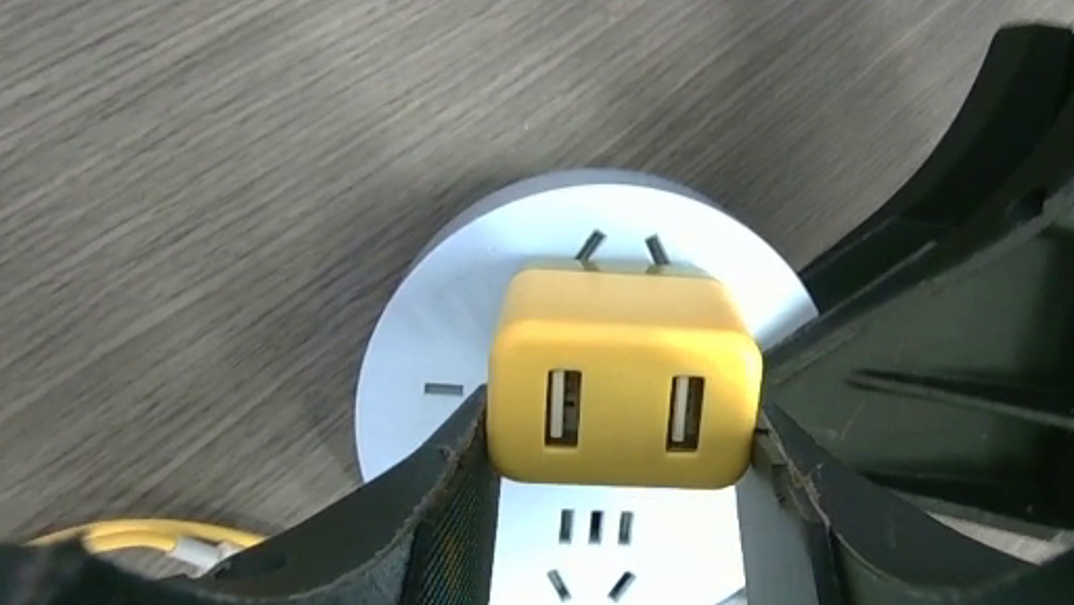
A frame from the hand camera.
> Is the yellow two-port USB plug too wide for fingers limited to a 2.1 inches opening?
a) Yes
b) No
b
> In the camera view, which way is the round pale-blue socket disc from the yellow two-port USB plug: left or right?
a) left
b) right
a
